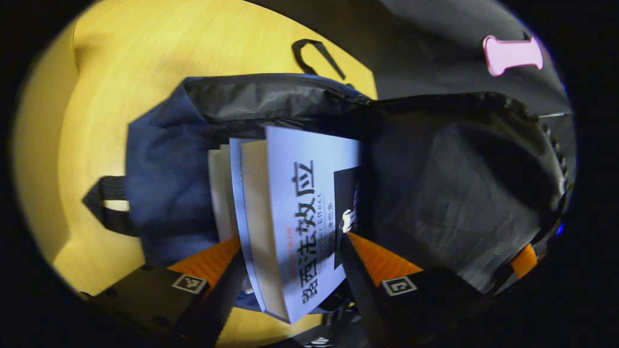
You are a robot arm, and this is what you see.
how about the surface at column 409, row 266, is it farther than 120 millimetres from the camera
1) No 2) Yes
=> 1
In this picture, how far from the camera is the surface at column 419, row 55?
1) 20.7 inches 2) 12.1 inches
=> 2
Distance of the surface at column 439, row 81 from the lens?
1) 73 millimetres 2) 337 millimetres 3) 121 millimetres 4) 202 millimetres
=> 2
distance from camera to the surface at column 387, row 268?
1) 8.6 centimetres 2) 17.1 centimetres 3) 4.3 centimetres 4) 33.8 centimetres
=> 1
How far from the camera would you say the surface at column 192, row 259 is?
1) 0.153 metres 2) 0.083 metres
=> 2
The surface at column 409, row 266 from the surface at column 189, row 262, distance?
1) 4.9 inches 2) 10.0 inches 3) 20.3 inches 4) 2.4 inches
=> 1
